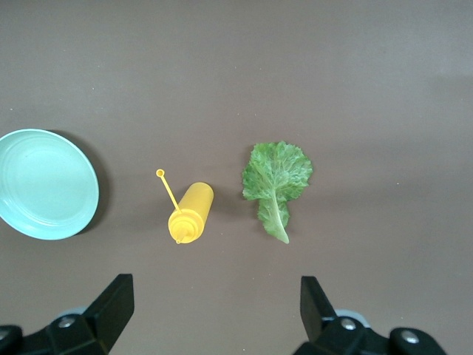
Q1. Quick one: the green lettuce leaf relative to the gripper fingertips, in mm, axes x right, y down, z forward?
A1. 78, -71, 319

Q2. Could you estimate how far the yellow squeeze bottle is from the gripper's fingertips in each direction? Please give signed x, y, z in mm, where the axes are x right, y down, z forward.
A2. -53, -7, 198

